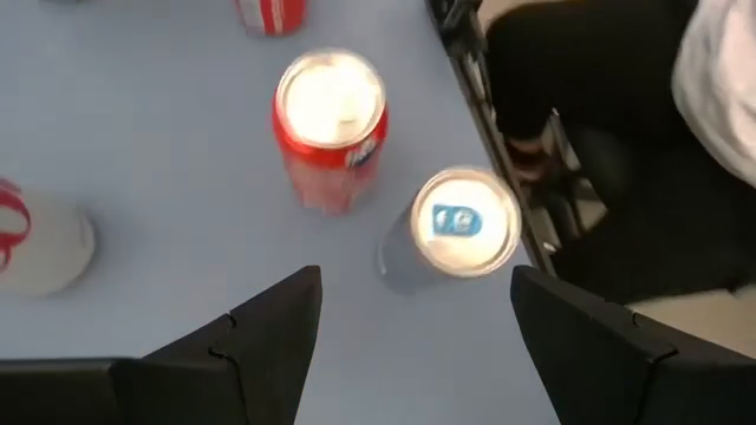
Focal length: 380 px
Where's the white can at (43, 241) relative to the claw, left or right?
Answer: left
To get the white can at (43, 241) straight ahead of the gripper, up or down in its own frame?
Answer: down
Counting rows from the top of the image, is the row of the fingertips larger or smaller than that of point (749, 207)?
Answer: larger
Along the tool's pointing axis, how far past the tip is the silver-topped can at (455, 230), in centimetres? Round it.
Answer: 6 cm
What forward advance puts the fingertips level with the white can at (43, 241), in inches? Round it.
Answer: 4 in
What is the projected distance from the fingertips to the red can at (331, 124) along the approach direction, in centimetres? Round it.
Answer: 9 cm
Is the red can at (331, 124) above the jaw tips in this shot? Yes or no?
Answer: yes
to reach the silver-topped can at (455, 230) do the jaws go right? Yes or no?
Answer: yes
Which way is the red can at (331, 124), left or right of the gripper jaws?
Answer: left
